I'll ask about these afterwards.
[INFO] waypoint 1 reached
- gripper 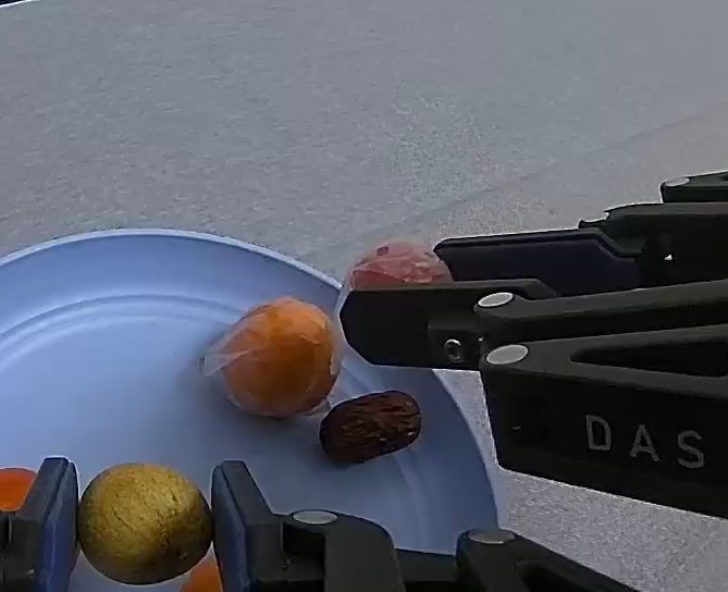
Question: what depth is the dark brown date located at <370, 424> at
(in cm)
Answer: 26.0 cm

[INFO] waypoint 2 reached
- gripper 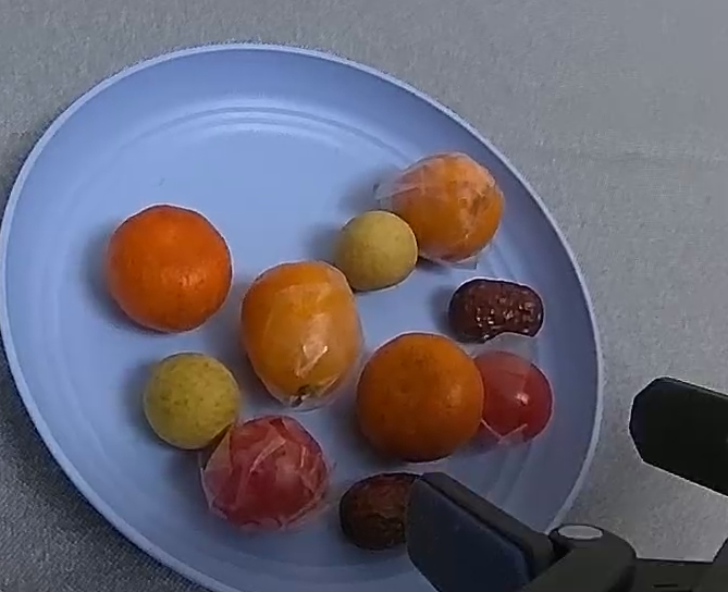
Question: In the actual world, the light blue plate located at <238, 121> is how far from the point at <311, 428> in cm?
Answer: 11.6 cm

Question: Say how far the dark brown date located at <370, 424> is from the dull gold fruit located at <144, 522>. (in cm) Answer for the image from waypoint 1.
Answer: 12.9 cm

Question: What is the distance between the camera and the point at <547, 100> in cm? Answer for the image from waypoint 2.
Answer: 38.1 cm

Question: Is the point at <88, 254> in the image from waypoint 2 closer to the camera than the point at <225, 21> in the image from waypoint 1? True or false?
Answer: true

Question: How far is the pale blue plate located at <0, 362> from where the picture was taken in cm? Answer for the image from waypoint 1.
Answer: 24.0 cm

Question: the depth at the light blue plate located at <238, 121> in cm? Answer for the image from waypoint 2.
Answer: 28.7 cm

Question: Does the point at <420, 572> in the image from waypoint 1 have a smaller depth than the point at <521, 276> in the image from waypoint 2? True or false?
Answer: true

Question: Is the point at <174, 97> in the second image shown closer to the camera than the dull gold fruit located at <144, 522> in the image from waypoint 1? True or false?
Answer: false

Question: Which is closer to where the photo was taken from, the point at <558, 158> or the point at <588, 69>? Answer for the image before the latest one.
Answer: the point at <558, 158>

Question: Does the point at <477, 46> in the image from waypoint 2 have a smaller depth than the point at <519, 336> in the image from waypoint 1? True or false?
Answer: false

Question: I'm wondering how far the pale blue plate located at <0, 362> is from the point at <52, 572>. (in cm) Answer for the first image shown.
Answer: 15.8 cm

